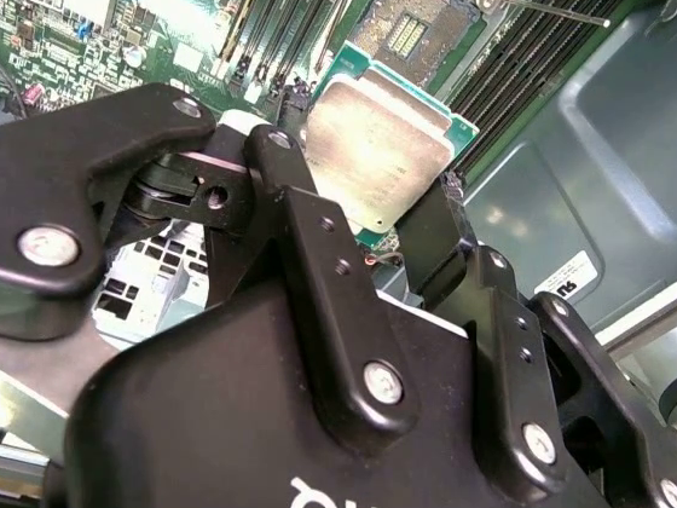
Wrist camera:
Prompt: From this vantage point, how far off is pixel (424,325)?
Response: 9.6 cm

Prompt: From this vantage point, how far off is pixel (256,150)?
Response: 10.9 cm

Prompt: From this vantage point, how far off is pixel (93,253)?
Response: 6.5 cm

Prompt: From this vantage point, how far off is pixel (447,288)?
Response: 13.1 cm

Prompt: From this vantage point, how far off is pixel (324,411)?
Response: 6.7 cm

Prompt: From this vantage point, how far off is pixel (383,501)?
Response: 6.3 cm

